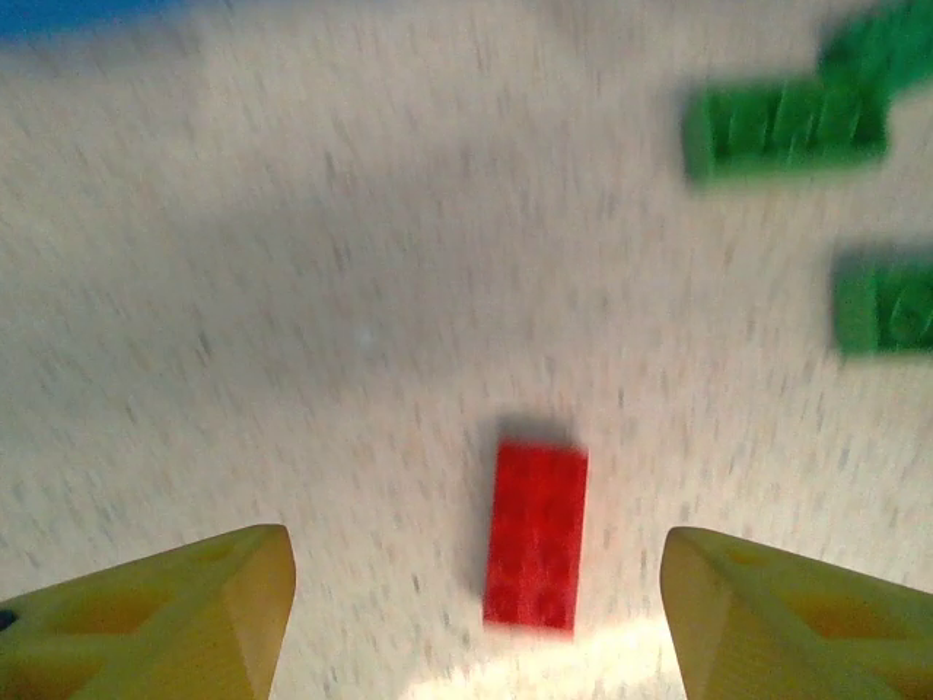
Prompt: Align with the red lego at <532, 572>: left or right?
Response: right

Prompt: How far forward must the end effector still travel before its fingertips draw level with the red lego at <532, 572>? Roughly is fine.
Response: 7 cm

